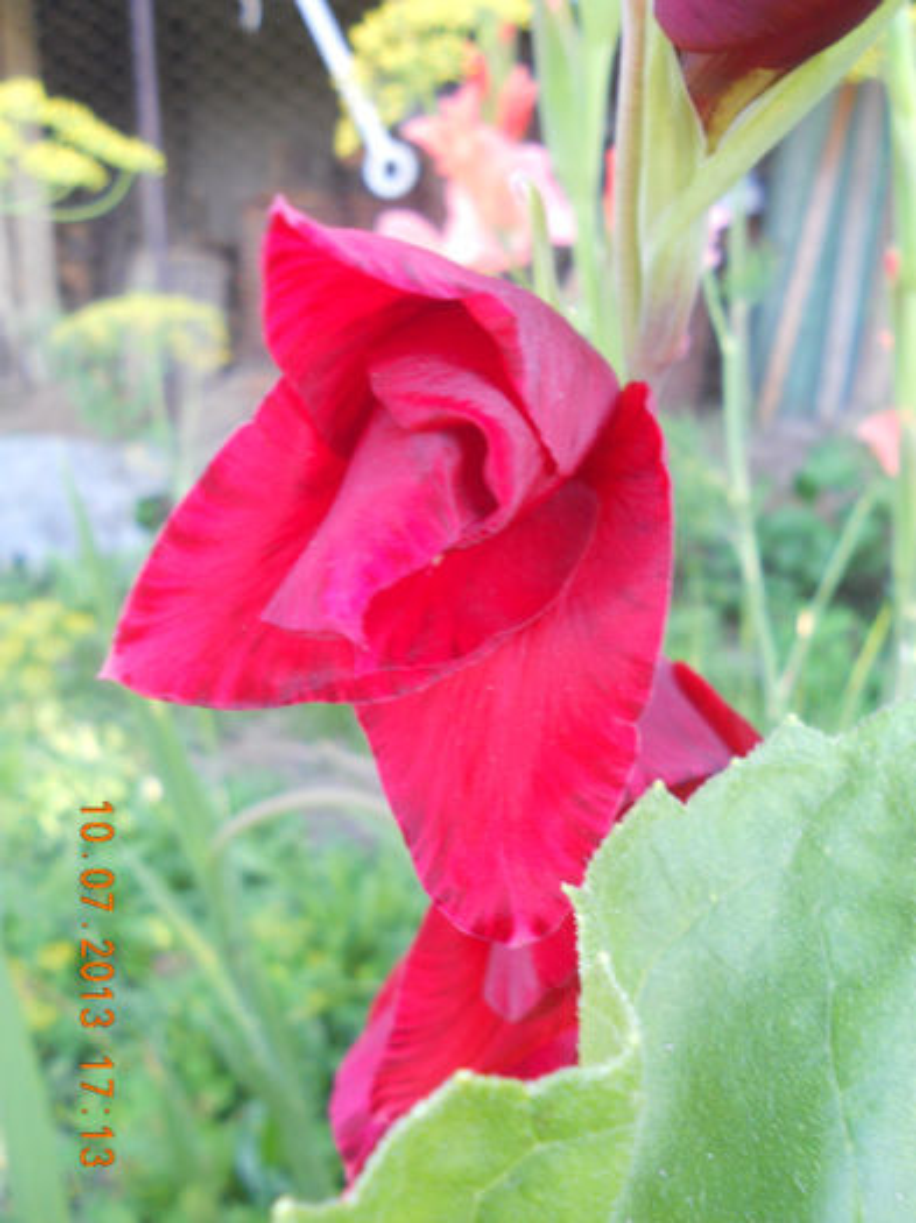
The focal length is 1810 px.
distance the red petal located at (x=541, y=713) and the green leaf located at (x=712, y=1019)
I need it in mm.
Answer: 46 millimetres.
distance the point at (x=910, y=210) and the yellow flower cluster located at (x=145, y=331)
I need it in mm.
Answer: 1157 millimetres.
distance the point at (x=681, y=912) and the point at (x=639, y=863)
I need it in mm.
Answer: 7 millimetres.
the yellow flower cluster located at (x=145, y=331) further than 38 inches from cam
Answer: Yes.
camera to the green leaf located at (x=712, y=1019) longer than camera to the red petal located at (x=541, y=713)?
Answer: No.
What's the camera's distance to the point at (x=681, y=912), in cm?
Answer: 19.0 centimetres.
